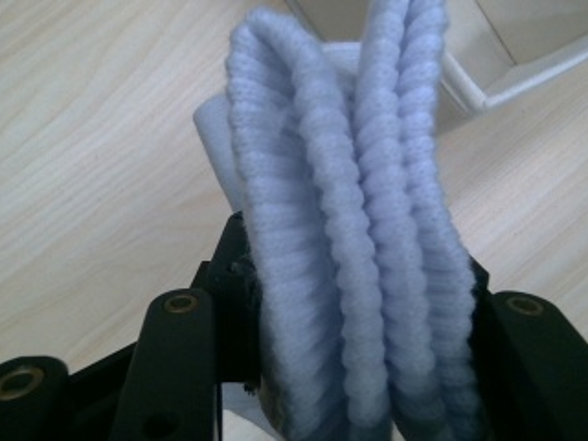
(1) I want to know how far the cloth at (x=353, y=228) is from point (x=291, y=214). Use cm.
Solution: 1.2 centimetres
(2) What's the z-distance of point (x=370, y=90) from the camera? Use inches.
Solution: 2.9 inches
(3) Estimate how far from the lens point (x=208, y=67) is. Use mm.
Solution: 262 millimetres
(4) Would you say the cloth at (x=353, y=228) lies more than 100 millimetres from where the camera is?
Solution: no
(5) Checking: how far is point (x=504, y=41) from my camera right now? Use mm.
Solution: 263 millimetres
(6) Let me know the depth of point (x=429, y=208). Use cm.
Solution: 7.2 centimetres
